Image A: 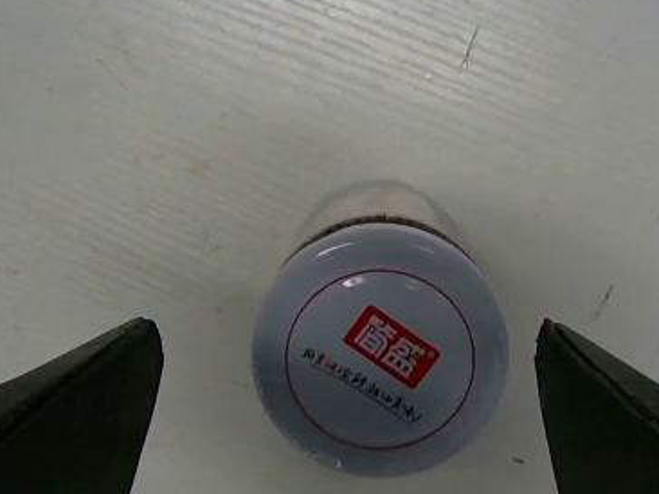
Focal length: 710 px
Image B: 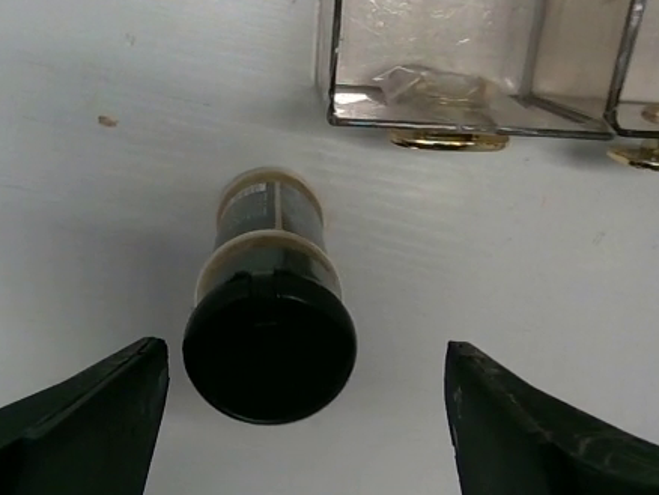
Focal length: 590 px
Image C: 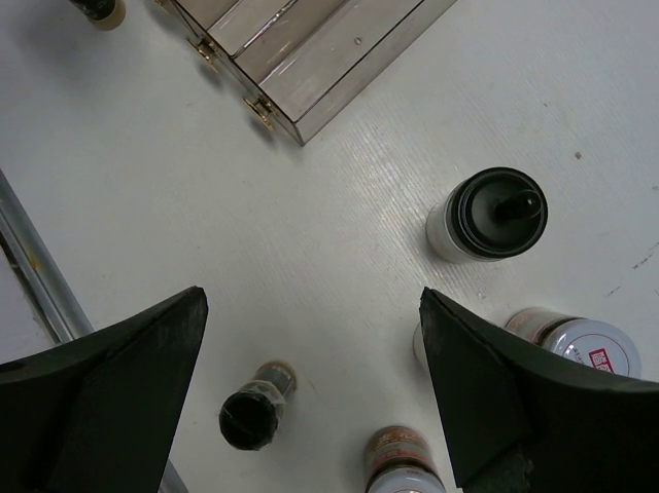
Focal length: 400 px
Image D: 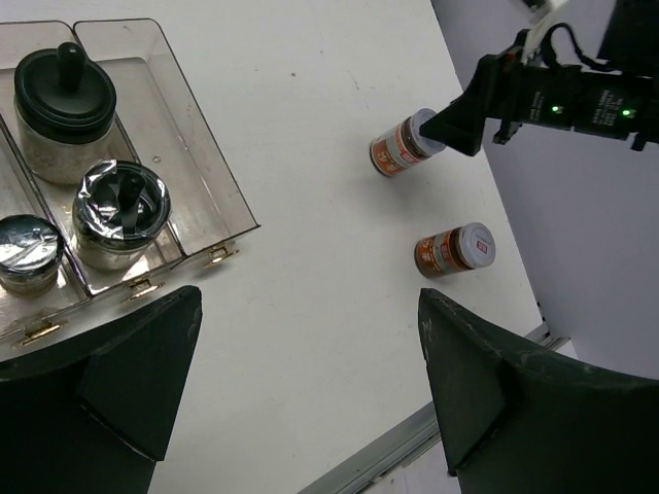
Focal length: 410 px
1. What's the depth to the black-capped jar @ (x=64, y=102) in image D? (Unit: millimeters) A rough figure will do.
274 millimeters.
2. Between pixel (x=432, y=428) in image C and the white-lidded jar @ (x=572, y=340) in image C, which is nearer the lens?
The white-lidded jar @ (x=572, y=340) in image C.
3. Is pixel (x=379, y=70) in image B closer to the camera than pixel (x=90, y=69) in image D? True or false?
True.
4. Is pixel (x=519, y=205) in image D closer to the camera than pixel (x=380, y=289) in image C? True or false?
False.
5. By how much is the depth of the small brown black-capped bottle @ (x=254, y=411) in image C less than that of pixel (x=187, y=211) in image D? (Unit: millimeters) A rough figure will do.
149 millimeters.
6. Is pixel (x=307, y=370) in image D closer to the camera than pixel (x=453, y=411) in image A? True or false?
False.
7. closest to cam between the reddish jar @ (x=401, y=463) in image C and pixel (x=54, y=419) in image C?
Pixel (x=54, y=419) in image C.
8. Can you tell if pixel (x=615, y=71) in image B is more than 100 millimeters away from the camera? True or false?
True.
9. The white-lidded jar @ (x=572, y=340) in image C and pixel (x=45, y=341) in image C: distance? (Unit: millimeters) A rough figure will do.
464 millimeters.
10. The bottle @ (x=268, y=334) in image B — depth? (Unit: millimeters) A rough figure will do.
131 millimeters.
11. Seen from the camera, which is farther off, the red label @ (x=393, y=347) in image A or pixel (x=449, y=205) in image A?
Pixel (x=449, y=205) in image A.
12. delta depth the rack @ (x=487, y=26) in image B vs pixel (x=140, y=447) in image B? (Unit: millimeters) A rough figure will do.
89 millimeters.
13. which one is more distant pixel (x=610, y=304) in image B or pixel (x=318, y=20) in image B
Pixel (x=610, y=304) in image B.
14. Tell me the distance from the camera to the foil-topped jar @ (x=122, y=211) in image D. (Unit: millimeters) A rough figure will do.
280 millimeters.
